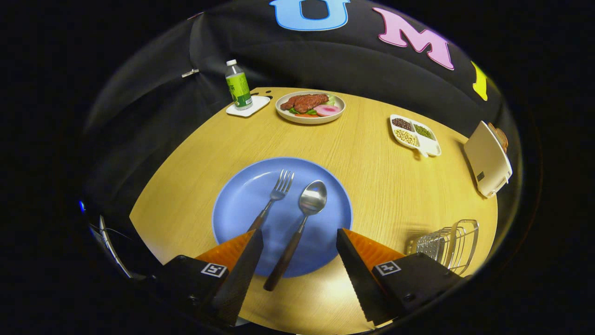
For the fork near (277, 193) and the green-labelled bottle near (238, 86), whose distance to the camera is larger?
green-labelled bottle
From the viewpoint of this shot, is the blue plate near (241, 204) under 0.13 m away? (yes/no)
No.
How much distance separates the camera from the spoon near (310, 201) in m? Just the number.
0.221
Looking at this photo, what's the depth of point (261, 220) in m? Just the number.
0.202
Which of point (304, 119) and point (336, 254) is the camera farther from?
point (304, 119)
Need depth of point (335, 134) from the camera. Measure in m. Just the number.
0.336
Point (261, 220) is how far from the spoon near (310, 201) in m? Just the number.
0.078
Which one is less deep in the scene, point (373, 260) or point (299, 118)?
point (373, 260)
